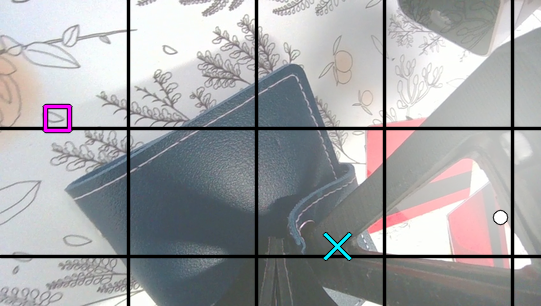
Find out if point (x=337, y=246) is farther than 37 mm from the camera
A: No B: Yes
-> B
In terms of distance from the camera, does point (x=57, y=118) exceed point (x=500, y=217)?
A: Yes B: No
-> B
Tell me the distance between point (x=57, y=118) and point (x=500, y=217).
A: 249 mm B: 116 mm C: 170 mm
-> A
